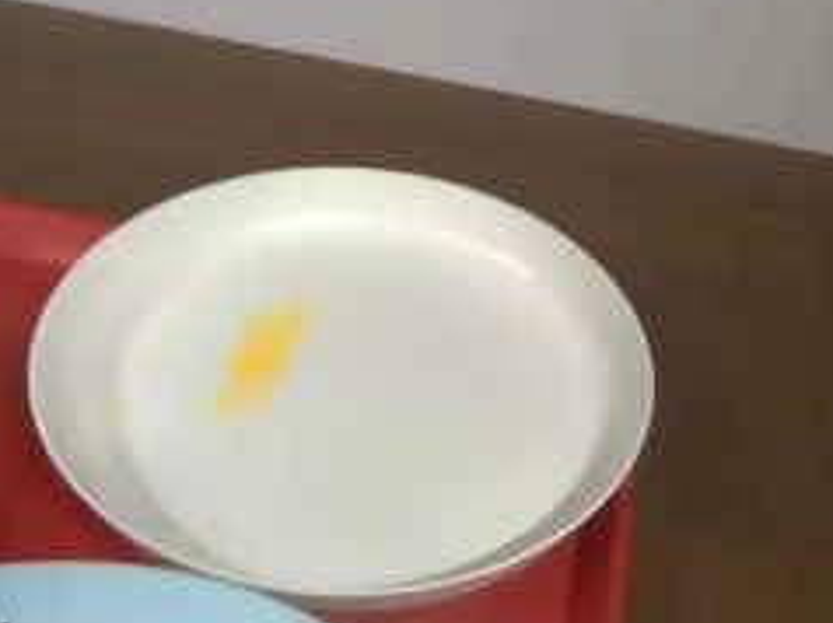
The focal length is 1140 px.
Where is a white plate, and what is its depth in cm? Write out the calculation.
Position in the image: (348, 369)
Edges: (33, 386), (649, 386)
Span in pixels = 649 - 33 = 616 px
Physical span ≈ 18.4 cm
Distance = focal length * physical span / span in pixels = 1140 * 18.4 / 616 = 34.1 cm
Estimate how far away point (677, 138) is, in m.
0.614
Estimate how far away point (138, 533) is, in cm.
28.8
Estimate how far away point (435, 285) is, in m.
0.409
